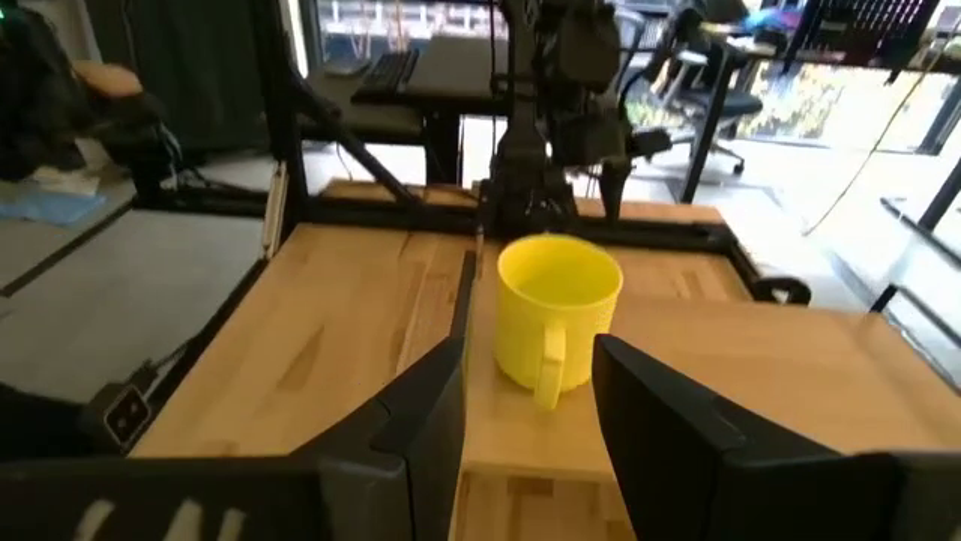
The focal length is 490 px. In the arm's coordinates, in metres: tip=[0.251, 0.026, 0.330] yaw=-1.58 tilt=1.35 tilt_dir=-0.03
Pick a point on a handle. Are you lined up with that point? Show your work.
Handle: at (556, 332)
Spot straight below the gripper: below the image
Error right in the image ≈ 0.038 m
Error up in the image ≈ 0.150 m
Image right, in the arm's axes = (cos(yaw), sin(yaw)) = (cos(-1.58), sin(-1.58)) = (-0.009, -1.000)
Image up, in the arm's axes = (-sin(yaw), cos(yaw)) = (1.000, -0.009)
Move = error right × image right + error up × image up = 0.038 × (-0.009, -1.000) + 0.150 × (1.000, -0.009) = (0.150, -0.039) m
Goal = tip + move = (0.251, 0.026) + (0.150, -0.039) = (0.401, -0.013) m
Distance to move = √(0.150² + (-0.039)²) = 0.155 m
Lined up (within 0.02 m)? 0.155 ≥ 0.02, so no
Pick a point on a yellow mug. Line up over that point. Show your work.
Yellow mug: at (559, 275)
Spot straight below the gripper: below the image
Error right in the image ≈ 0.051 m
Error up in the image ≈ 0.230 m
Image right, in the arm's axes = (cos(yaw), sin(yaw)) = (cos(-1.58), sin(-1.58)) = (-0.009, -1.000)
Image up, in the arm's axes = (-sin(yaw), cos(yaw)) = (1.000, -0.009)
Move = error right × image right + error up × image up = 0.051 × (-0.009, -1.000) + 0.230 × (1.000, -0.009) = (0.230, -0.053) m
Goal = tip + move = (0.251, 0.026) + (0.230, -0.053) = (0.481, -0.027) m
Distance to move = √(0.230² + (-0.053)²) = 0.236 m
Lined up before the move (within 0.02 m)? 0.236 ≥ 0.02, so no
